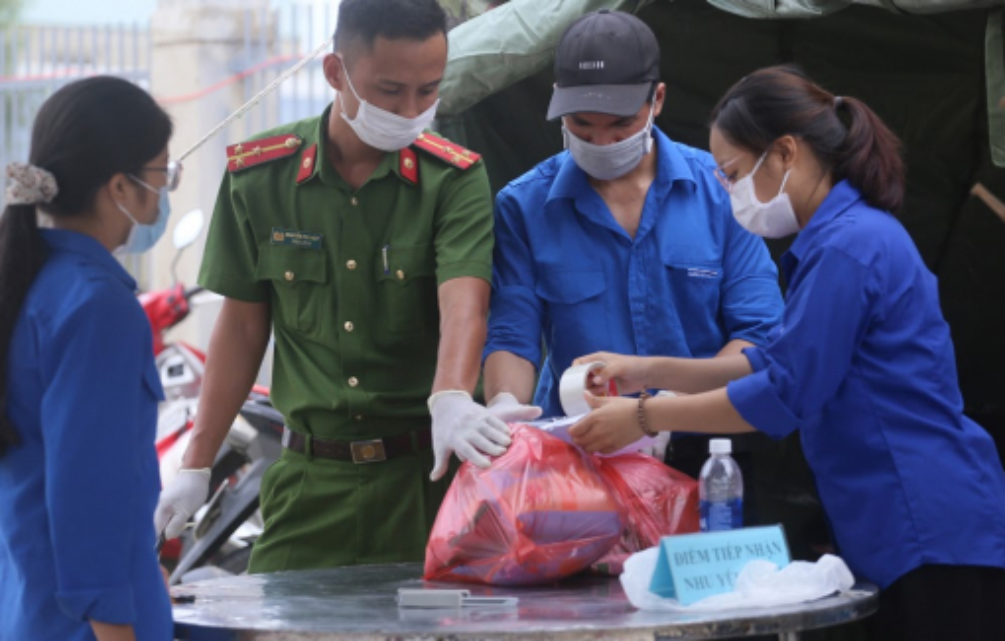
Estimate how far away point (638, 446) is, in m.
4.879
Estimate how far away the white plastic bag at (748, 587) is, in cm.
415.2
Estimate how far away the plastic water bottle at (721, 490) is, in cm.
489.5
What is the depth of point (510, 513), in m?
4.656
